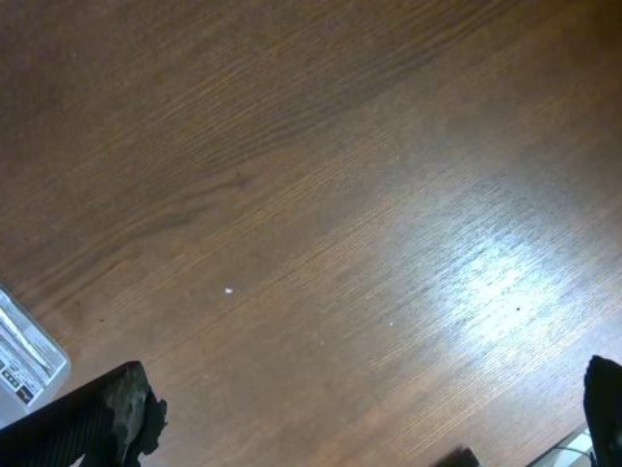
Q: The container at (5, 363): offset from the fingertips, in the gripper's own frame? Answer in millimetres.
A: left 202mm, down 99mm and forward 115mm
